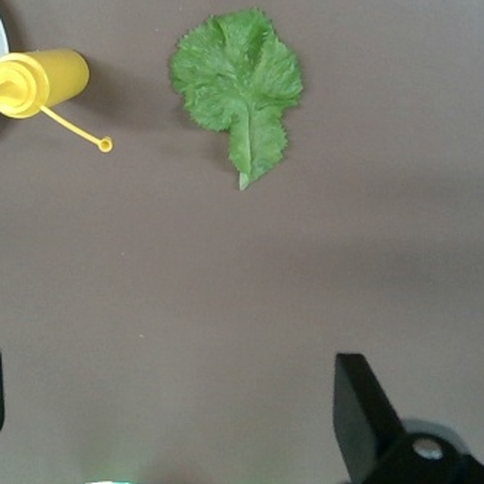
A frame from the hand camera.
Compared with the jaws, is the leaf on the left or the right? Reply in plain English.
For the leaf, it's right.

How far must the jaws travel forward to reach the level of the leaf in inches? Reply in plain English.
Around 14.8in forward.

